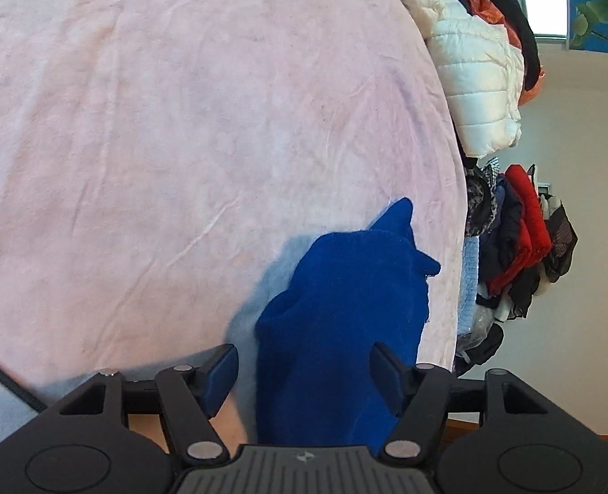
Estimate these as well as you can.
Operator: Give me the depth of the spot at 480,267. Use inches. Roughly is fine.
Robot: 61 in
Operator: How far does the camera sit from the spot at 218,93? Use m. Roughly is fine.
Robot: 0.14 m
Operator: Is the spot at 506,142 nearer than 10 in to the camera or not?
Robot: no
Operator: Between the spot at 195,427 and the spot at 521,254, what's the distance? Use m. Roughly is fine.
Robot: 1.77 m
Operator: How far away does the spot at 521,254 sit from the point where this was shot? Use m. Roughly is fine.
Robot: 1.44 m
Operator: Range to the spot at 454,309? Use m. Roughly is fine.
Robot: 0.63 m
